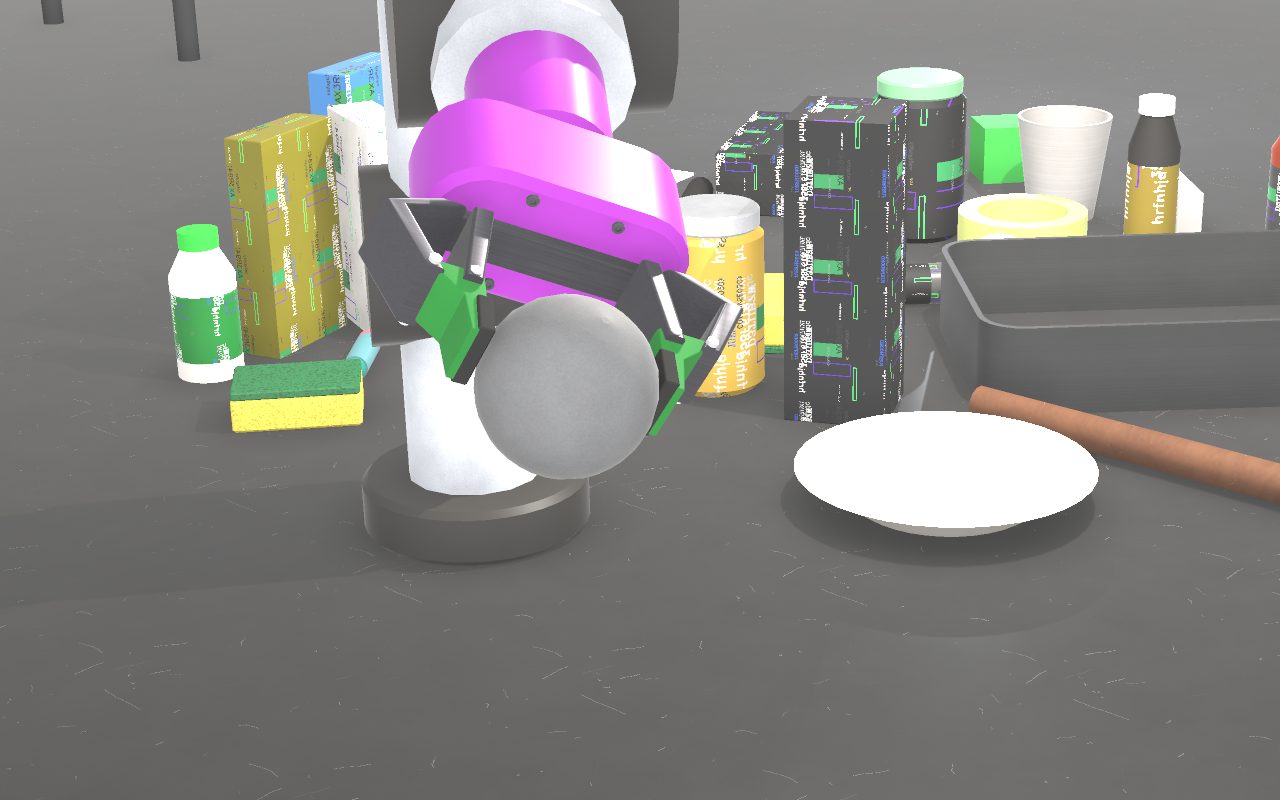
Give me the depth of the bottle located at (x=204, y=307).
A. 5 feet
B. 3 feet
-> A
Give me the depth of the jar located at (x=931, y=148).
A. 9 feet
B. 15 feet
C. 6 feet
-> C
Give me the depth of the plate located at (x=946, y=471). Roughly is fine.
-> 4 feet
